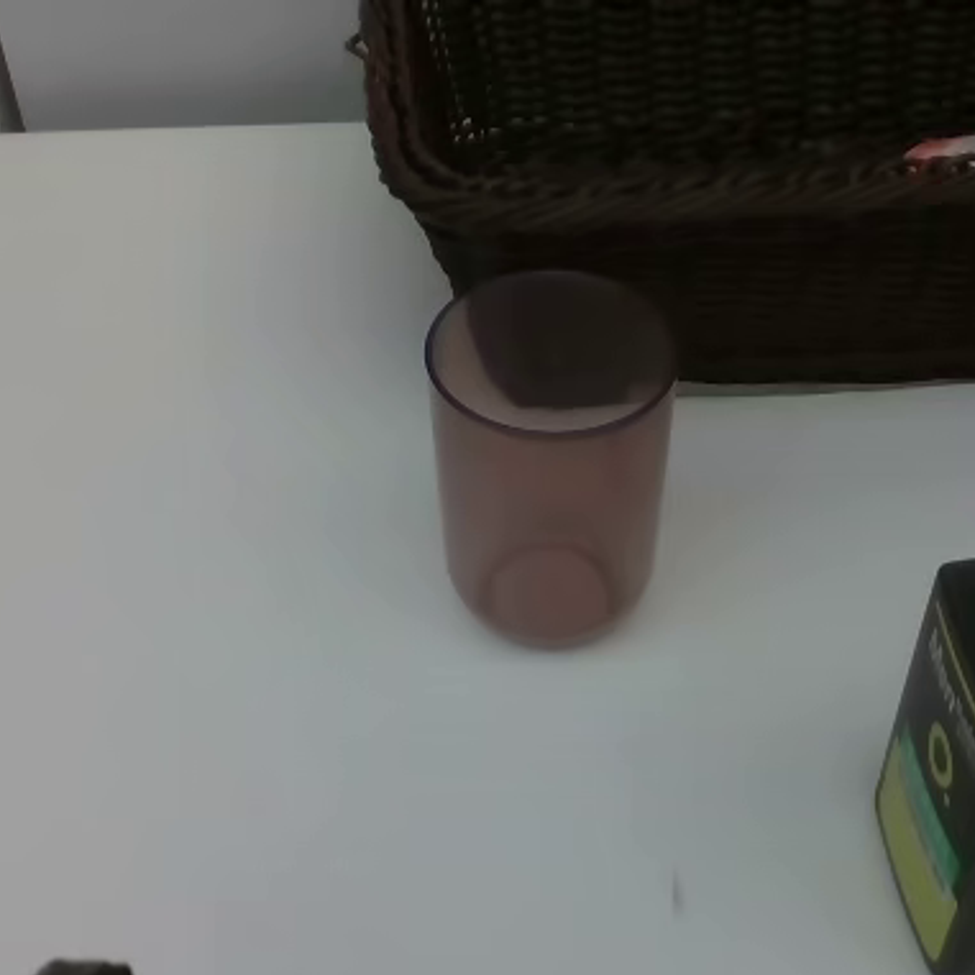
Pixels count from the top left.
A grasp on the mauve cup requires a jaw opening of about 2.5 in.
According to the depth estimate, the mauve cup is 15.9 in from the camera.
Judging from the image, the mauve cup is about 4.3 in long.
